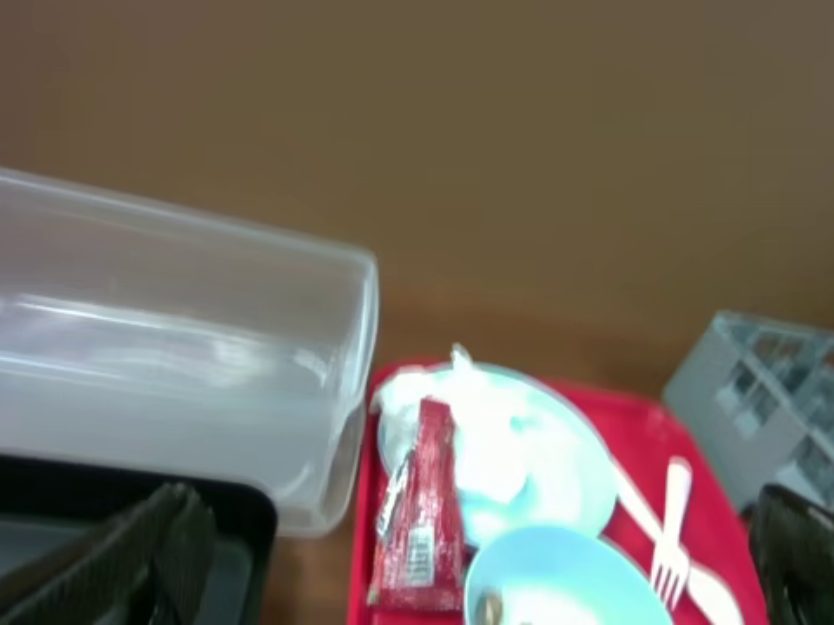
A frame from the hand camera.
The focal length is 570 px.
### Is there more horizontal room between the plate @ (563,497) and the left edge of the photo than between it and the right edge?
Yes

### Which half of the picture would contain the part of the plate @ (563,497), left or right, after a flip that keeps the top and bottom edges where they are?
Left

